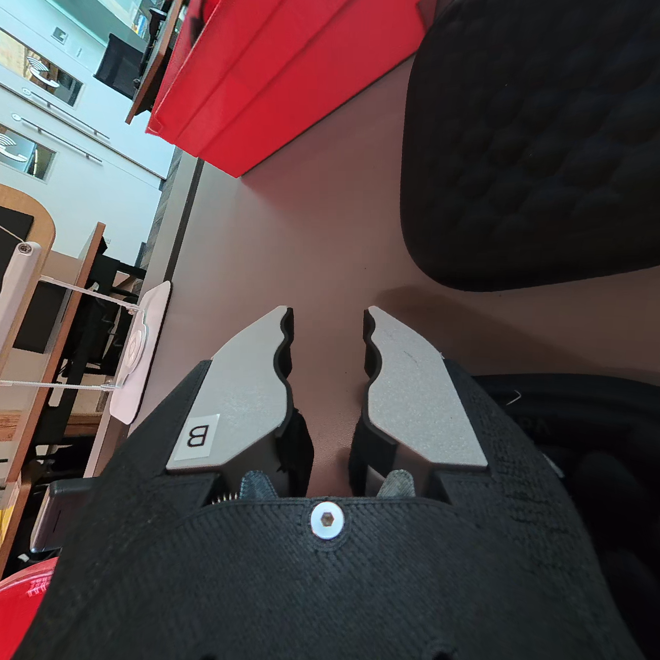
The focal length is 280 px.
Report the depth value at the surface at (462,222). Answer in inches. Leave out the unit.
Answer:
4.7
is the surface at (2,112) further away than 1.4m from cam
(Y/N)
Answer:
Y
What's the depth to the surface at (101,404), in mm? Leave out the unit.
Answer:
3515
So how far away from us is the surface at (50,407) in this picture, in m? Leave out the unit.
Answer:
1.293
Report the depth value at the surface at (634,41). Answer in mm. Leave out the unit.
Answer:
94
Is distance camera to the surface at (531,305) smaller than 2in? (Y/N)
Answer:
N
